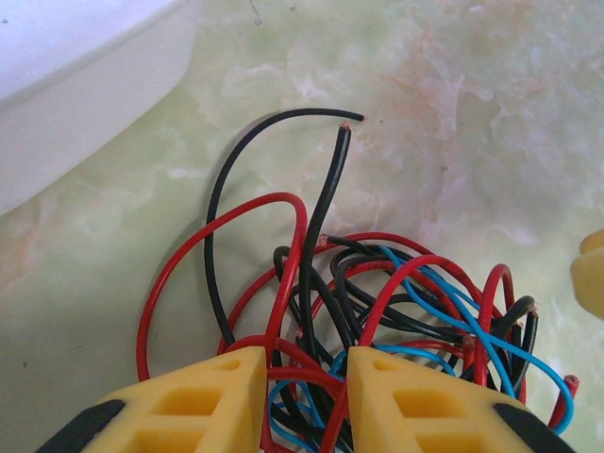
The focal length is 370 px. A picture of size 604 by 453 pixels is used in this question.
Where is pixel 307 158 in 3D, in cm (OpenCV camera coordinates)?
(0.2, -3.2, 17.5)

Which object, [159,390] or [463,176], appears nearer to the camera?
[159,390]

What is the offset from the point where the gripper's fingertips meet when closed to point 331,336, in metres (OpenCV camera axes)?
(0.011, 0.015, 0.054)

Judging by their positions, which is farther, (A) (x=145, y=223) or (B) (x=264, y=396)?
(A) (x=145, y=223)

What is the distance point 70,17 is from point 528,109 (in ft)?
0.834

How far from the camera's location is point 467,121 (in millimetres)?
217

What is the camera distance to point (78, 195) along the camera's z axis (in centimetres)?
13.9

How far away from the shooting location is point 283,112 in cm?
17.9

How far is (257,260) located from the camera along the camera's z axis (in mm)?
151

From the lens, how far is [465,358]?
141 mm

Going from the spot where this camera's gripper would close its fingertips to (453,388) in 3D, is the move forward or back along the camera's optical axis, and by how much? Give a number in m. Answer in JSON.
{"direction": "back", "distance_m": 0.026}

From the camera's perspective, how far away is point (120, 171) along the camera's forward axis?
0.481ft

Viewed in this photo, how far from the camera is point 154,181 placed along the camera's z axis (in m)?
0.149

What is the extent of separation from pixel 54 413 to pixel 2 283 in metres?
0.046

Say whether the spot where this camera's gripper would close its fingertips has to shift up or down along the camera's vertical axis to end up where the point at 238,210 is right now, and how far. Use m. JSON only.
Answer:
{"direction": "up", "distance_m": 0.036}

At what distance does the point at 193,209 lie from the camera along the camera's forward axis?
0.493 ft

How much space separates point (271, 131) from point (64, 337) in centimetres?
11.6

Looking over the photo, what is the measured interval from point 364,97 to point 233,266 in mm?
117

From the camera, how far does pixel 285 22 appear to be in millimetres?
201

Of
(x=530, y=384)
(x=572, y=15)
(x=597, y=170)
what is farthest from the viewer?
(x=572, y=15)

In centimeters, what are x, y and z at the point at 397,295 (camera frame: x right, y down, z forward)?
(4.1, 3.0, 15.8)

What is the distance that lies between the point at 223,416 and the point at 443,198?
0.534 feet

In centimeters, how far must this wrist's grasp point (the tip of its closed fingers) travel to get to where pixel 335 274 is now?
4.5

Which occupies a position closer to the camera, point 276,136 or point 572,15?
point 276,136

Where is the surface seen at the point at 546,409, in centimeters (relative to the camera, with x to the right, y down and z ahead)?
(11.1, 8.3, 16.7)

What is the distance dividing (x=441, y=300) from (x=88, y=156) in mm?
149

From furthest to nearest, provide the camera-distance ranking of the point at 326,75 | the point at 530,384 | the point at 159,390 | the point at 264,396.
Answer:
the point at 326,75 → the point at 530,384 → the point at 264,396 → the point at 159,390
